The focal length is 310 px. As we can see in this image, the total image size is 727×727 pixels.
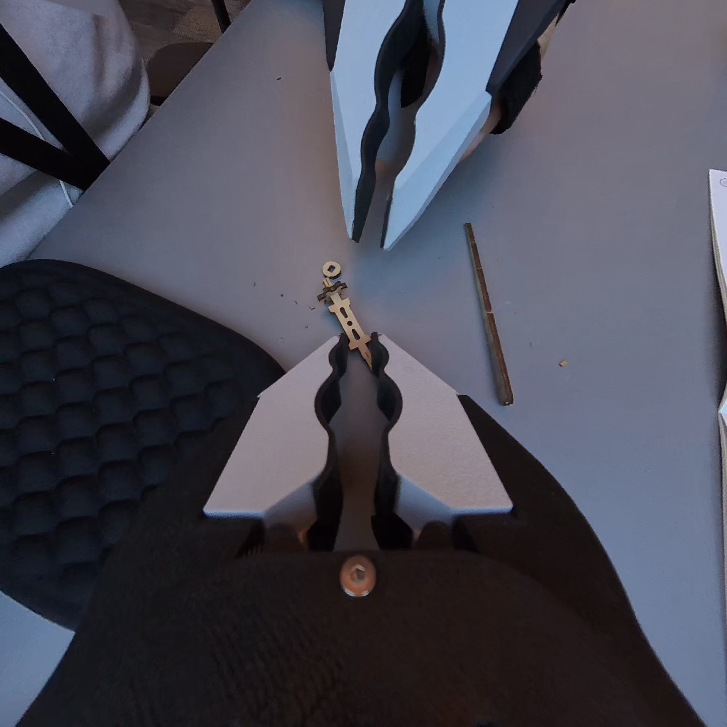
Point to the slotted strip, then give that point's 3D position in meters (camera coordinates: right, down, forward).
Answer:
(346, 319), at (-0.009, -0.022, 0.153)

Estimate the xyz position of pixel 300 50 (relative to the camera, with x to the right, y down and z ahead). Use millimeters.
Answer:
(-46, -229, 224)

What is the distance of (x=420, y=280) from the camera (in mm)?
167

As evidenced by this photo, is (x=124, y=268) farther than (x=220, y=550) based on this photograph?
Yes

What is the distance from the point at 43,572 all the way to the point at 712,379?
11.60 inches

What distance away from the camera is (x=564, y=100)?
20.4 centimetres

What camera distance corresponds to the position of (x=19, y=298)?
14.5 centimetres

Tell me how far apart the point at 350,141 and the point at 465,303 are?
92 mm

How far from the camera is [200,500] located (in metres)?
0.066

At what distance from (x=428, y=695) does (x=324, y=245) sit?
177 millimetres

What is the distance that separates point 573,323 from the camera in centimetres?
15.7

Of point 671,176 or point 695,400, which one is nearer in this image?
point 695,400

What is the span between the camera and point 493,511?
0.064 metres

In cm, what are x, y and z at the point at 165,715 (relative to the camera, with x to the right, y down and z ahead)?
(-2.4, 4.3, 3.7)

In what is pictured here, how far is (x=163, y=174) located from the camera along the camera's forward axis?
0.191 metres

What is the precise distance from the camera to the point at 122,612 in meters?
0.049

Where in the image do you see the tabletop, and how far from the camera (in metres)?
(590,275), 0.165 metres

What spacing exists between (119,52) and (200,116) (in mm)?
55

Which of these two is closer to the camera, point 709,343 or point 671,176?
point 709,343
